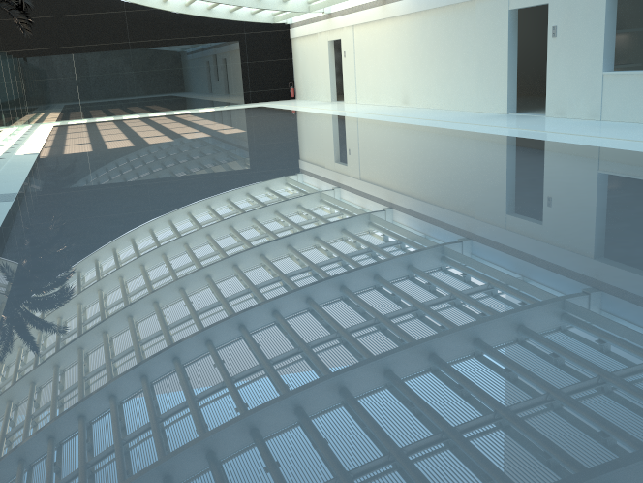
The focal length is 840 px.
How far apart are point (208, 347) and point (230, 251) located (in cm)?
275

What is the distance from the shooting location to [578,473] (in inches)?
123

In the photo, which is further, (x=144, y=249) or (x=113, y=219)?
(x=113, y=219)

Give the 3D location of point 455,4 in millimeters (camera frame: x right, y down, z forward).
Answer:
(3402, -5964, 23061)

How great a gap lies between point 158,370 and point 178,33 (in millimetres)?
35689

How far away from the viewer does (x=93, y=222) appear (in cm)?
978

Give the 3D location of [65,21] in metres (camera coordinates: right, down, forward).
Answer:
(-10.90, -9.20, 37.14)

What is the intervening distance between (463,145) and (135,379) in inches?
445

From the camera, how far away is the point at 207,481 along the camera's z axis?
10.6ft

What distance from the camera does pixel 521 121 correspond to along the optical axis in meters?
18.4

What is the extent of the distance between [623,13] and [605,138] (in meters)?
5.57

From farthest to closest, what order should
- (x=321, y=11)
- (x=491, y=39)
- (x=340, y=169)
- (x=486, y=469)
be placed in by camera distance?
(x=321, y=11) → (x=491, y=39) → (x=340, y=169) → (x=486, y=469)

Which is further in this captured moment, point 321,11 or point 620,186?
point 321,11

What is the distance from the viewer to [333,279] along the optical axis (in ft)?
20.8

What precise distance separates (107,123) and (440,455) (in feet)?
102

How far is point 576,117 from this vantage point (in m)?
17.9

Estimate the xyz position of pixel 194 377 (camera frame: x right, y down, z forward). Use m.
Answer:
(-0.68, 0.72, 4.41)

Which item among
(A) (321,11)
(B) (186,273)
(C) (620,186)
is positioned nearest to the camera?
(B) (186,273)

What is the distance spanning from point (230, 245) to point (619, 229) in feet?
11.1

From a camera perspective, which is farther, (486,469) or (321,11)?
(321,11)

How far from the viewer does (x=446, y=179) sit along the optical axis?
11065 mm

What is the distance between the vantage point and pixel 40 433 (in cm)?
380

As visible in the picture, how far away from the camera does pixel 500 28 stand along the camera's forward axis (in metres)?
20.8
